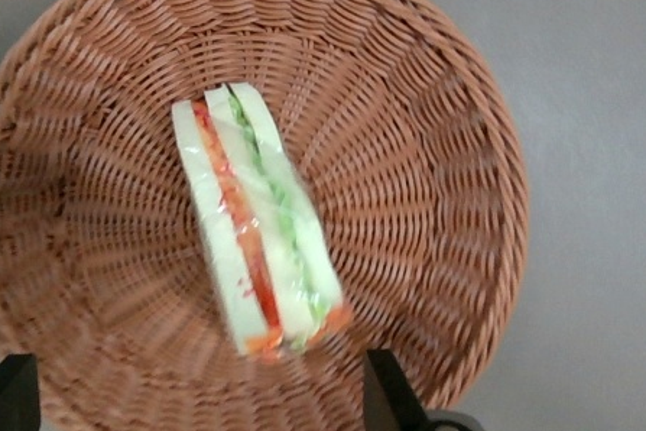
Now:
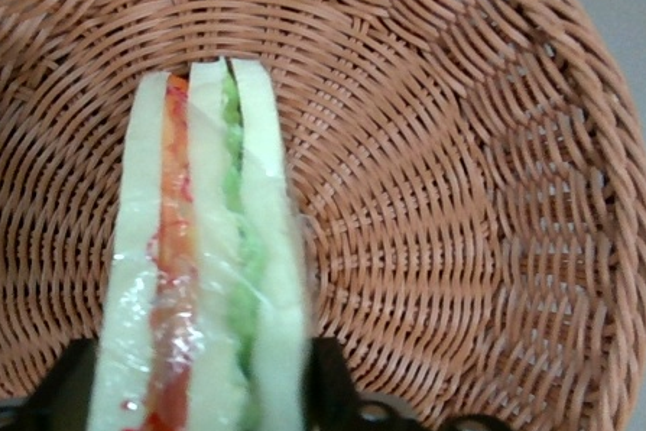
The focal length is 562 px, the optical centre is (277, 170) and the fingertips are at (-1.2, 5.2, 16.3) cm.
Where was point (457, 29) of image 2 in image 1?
[370, 36]
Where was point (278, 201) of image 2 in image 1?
[287, 165]
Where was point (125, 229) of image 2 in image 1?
[201, 200]
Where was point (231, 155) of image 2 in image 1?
[250, 144]
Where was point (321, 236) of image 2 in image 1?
[309, 189]
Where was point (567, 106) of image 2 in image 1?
[448, 74]
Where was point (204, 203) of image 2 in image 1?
[244, 174]
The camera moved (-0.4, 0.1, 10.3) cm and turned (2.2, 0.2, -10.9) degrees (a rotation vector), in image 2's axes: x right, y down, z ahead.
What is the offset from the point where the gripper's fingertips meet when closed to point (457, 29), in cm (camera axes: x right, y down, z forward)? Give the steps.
Same point in image 1: (370, 36)
Lens distortion: small
With the camera's turn undone = (370, 36) rotated by (-2.2, -0.2, 10.9) degrees = (389, 78)
Disparity in x = 389 − 457 = -68 px
Pixels from centre = 389 − 277 = 112 px
Depth = (focal length × move right − pixels from centre × move ahead) / disparity = (562 × (-0.4) − 112 × 10.3) / (-68) = (-224.8 − 1153.6) / (-68) = -1378.4 / (-68) = 20.3 cm
Right of the camera = (x − centre x) × depth / focal length = (457 − 277) × 20.3 / 562 = 6.5 cm
Down from the camera = (y − centre y) × depth / focal length = (29 − 170) × 20.3 / 562 = -5.1 cm
Offset = (right, down, depth) − fingertips = (6.5, -5.1, 20.3) − (-1.2, 5.2, 16.3) = (7.7, -10.3, 4.0) cm
Between the fingers? no
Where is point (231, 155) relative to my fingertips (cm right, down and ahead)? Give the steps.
Same point in image 1: (250, 144)
Lens distortion: small, but the shift is too small to rely on once the turn is undone
Depth ≈ 16.9 cm
Right of the camera = (x − centre x) × depth / focal length = (231 − 277) × 16.9 / 562 = -1.4 cm
Down from the camera = (y − centre y) × depth / focal length = (155 − 170) × 16.9 / 562 = -0.5 cm
Offset = (right, down, depth) − fingertips = (-1.4, -0.5, 16.9) − (-1.2, 5.2, 16.3) = (-0.2, -5.7, 0.6) cm
Between the fingers? no
